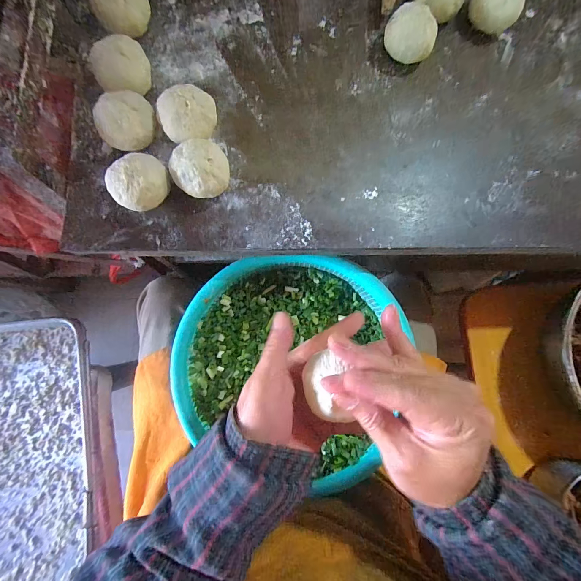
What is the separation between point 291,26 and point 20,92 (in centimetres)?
29.6

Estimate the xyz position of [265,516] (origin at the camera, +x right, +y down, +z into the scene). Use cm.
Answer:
(-1.7, 15.6, 21.1)

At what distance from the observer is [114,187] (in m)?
0.292

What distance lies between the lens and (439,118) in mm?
361

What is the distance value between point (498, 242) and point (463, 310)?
8.65 inches

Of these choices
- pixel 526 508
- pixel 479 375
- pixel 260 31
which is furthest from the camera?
pixel 479 375

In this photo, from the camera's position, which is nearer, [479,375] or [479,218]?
[479,218]

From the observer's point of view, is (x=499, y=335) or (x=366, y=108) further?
(x=499, y=335)

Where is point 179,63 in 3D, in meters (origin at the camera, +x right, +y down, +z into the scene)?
(-0.127, -0.259, 0.349)

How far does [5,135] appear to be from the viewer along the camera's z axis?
27.8 cm

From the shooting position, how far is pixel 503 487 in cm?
19.7

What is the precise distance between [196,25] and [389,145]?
267mm

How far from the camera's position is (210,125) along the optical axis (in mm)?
315

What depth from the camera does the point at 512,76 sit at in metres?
0.377

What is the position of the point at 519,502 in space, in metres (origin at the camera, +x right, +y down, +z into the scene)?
(0.147, 0.136, 0.196)

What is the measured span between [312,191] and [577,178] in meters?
0.312

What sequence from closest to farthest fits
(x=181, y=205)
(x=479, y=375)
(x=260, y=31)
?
(x=181, y=205) → (x=260, y=31) → (x=479, y=375)

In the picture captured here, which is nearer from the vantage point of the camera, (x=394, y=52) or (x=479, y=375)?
(x=394, y=52)

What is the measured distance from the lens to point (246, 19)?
36.4cm

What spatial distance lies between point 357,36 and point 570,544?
0.514 m

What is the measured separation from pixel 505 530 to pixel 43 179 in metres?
0.487

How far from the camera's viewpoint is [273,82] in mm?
354

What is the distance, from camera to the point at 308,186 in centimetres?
33.7
